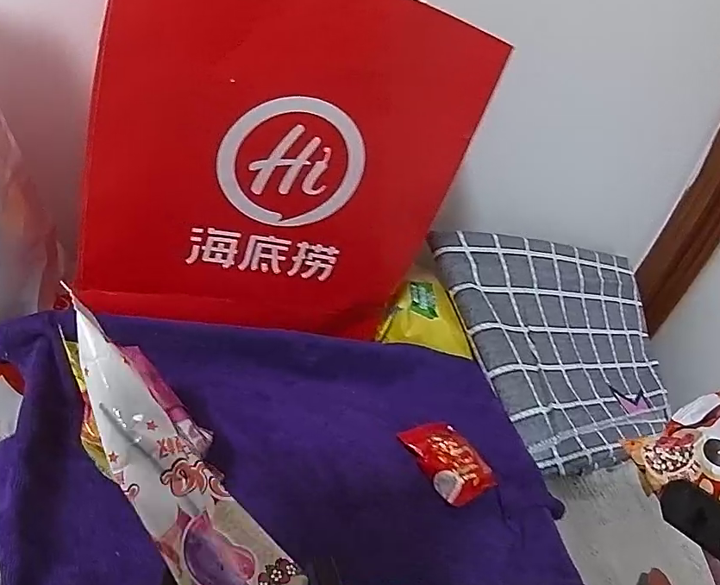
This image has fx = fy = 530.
<question>Is the distance from the camera to the spot at x=372, y=146 smaller than the distance from the camera to the spot at x=492, y=270? (yes/no)</question>
<answer>Yes</answer>
<question>Is the distance from the camera to the spot at x=134, y=147 smaller than the distance from the camera to the spot at x=331, y=356? (yes/no)</question>
<answer>Yes</answer>
<question>Is the distance from the camera to the spot at x=12, y=476 smaller than the distance from the camera to the spot at x=380, y=443? (yes/no)</question>
<answer>Yes</answer>
<question>please estimate depth for the spot at x=360, y=87</question>
<answer>Roughly 284 millimetres.</answer>
<question>For the log: distance between the spot at x=380, y=443 and the spot at x=331, y=356?</question>
<answer>approx 71 millimetres</answer>
